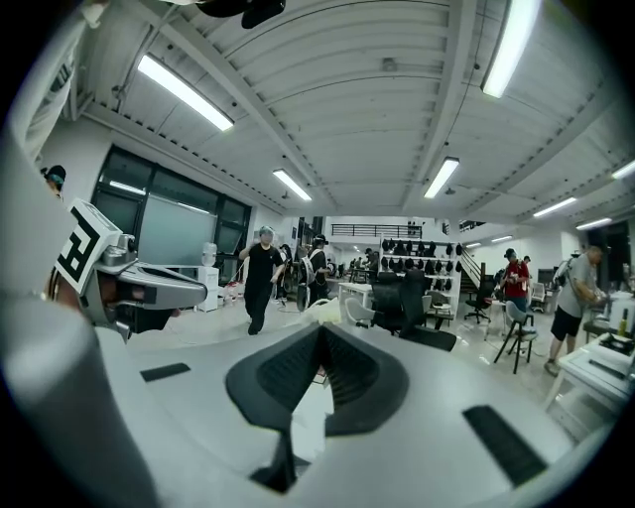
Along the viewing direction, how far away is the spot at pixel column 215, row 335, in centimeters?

168.6

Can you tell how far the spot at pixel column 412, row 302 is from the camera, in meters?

1.478

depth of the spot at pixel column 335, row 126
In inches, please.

61.6

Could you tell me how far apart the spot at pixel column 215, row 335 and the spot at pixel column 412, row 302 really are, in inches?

102.2

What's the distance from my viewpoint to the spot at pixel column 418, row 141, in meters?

1.544

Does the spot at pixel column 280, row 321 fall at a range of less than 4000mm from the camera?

yes

